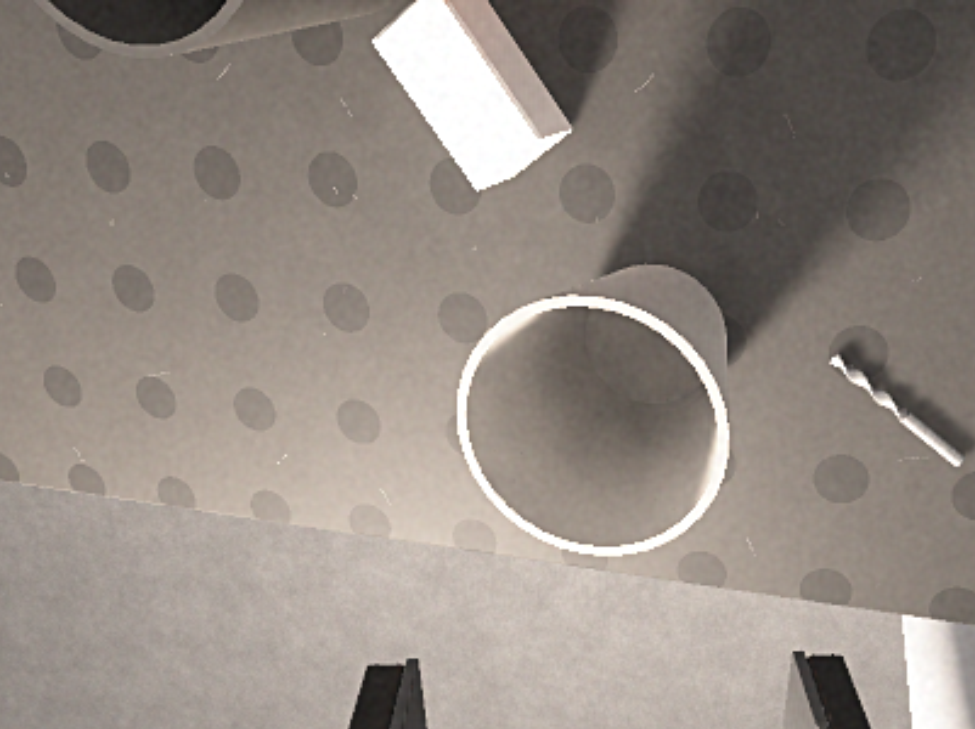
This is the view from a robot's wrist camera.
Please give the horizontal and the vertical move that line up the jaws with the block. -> left: 37 mm, then up: 82 mm
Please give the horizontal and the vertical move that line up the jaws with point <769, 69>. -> right: 61 mm, then up: 85 mm
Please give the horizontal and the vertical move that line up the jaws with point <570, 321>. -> left: 7 mm, then up: 1 mm
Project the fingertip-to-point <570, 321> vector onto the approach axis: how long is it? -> 187 mm
